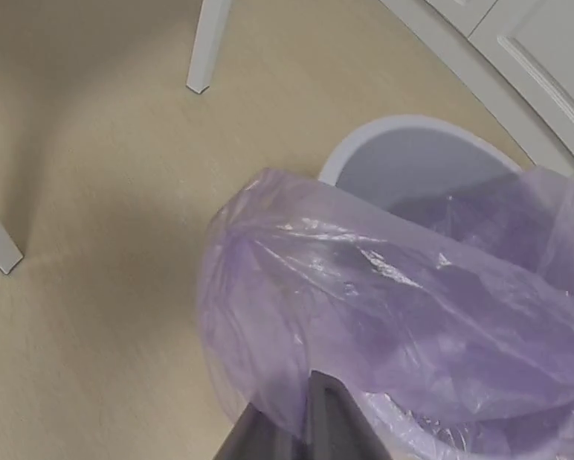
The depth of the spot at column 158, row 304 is 0.380 meters.
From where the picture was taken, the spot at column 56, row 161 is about 0.403 meters away.
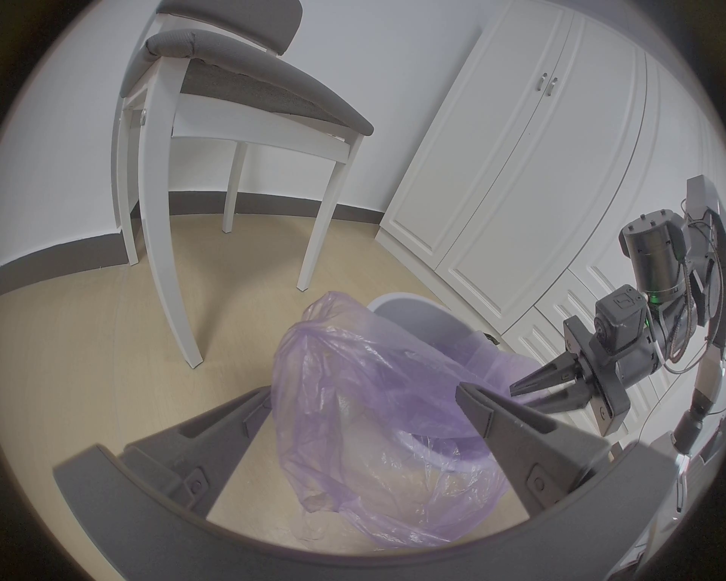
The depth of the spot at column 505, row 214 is 0.602 meters.
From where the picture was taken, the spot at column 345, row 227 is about 1.058 meters away.
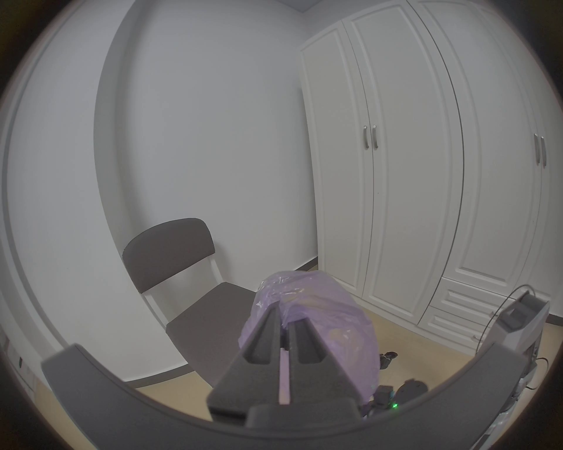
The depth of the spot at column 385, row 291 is 0.740 meters.
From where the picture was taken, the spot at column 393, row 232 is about 0.643 meters away.
